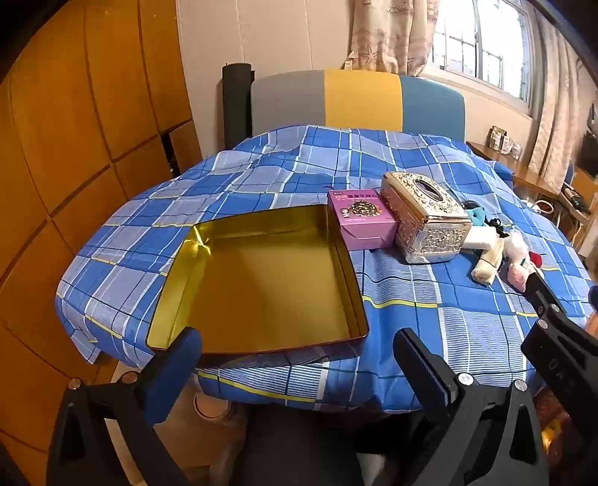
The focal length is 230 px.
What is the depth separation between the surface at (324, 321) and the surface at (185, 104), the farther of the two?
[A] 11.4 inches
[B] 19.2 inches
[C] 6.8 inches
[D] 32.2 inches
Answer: [D] 32.2 inches
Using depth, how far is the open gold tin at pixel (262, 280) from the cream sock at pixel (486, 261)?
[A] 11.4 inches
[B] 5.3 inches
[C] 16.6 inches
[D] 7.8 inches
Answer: [C] 16.6 inches
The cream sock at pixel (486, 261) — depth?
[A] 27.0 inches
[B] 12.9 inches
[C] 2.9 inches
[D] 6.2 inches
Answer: [B] 12.9 inches
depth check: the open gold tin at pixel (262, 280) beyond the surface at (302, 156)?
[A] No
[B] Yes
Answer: [A] No
